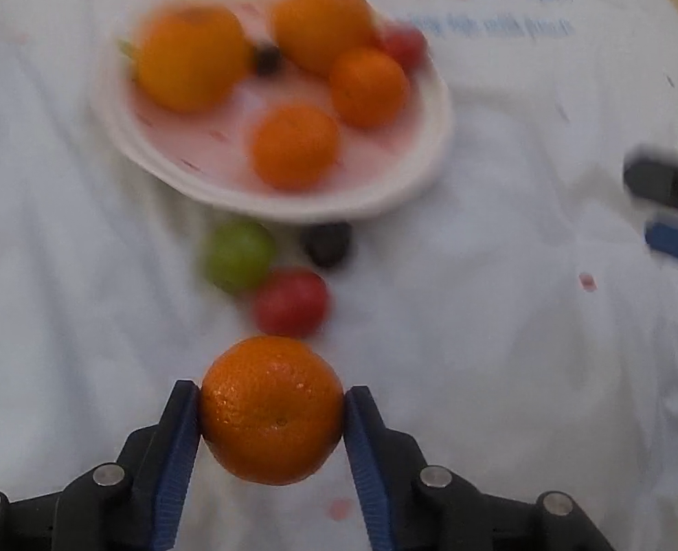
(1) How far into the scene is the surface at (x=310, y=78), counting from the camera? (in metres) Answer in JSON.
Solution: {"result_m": 0.241}
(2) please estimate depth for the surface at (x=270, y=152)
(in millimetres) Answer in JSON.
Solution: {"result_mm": 188}
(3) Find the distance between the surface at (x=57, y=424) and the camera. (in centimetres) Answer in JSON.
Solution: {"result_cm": 12.8}
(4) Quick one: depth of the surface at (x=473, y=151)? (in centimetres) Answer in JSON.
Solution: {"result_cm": 24.5}
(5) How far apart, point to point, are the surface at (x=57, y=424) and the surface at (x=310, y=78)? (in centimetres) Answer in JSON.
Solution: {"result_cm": 23.1}
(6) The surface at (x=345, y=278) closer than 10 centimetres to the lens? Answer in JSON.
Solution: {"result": false}
